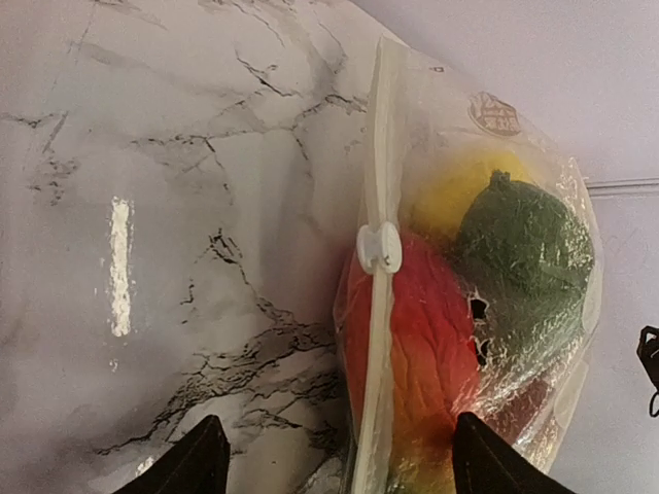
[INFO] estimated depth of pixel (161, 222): 99 millimeters
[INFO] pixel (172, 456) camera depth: 67 millimeters
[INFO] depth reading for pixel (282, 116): 134 millimeters
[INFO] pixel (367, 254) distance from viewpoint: 103 millimeters
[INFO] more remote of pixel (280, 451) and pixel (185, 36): pixel (280, 451)
